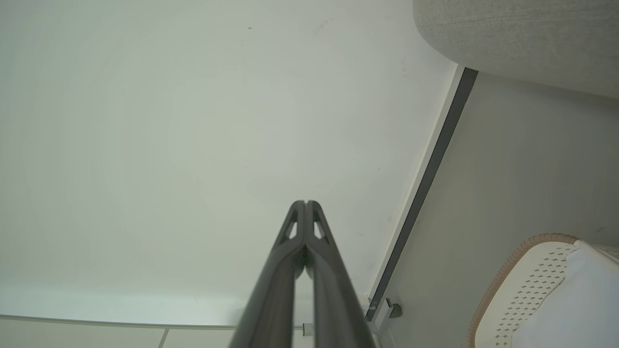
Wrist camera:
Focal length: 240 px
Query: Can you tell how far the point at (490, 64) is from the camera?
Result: The point at (490, 64) sits about 275 mm away.
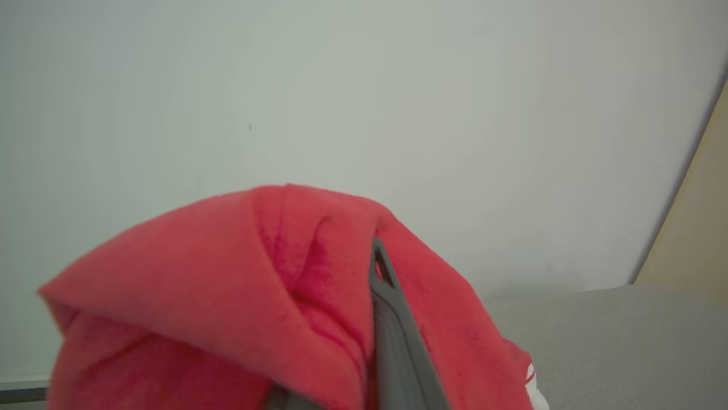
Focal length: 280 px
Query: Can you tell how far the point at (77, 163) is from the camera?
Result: The point at (77, 163) sits about 434 mm away.
